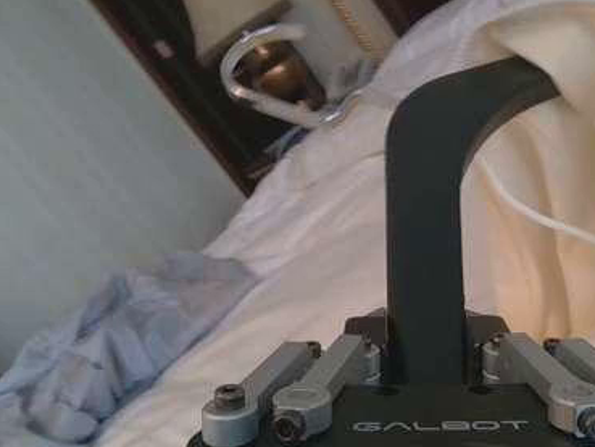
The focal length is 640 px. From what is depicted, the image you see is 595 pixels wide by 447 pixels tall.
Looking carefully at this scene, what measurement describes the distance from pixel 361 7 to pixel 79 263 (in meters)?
1.930

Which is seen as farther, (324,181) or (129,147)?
(129,147)

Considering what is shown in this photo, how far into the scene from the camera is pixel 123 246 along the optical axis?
3.470 m

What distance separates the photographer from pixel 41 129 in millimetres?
3356

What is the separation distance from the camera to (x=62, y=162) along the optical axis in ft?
11.109

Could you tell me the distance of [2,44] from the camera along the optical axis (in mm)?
3329

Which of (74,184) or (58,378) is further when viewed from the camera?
(74,184)

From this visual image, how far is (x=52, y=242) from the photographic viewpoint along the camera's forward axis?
329.9 centimetres

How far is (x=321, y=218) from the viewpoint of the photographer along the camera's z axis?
1.021m

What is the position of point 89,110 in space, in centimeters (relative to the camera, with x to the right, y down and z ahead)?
(-108.1, -60.0, 348.8)

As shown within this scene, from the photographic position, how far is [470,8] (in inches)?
63.96

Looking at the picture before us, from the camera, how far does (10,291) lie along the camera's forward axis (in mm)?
3175

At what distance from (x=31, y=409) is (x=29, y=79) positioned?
2.845 metres

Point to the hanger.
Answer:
(424,194)

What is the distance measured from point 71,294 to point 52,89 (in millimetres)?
1050

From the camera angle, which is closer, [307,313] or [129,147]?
[307,313]

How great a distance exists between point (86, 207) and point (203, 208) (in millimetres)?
627

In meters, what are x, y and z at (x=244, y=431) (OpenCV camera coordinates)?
(-0.010, 0.043, 0.136)
